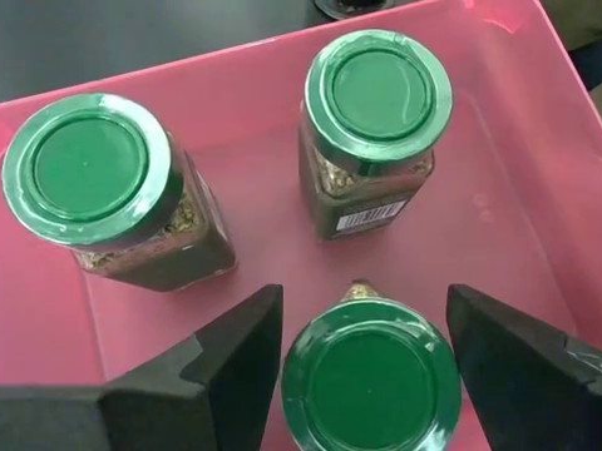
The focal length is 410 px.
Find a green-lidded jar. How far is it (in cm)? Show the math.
Position in the image: (370, 383)
Edge pixels: (282, 367), (457, 367)
Apparent size = 457 - 282 = 175 px
Real size ≈ 3.9 cm
Depth = focal length * real size / apparent size = 410 * 3.9 / 175 = 9.1 cm
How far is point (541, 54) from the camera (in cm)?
18.9
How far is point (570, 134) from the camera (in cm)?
19.0
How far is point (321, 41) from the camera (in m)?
0.179
